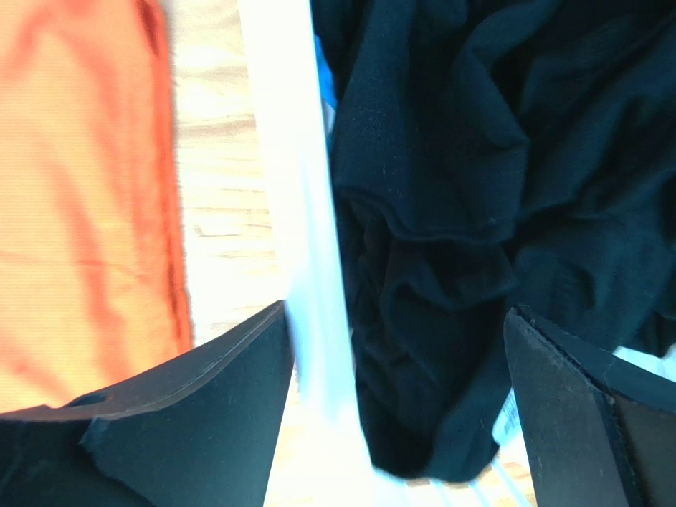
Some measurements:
Q: the depth at the crumpled black t-shirt at [553, 193] in cm?
A: 14.8 centimetres
Q: Find the left/right offset of the crumpled black t-shirt at [553, 193] relative to the tips of the gripper. (in cm)
A: 4.9 centimetres right
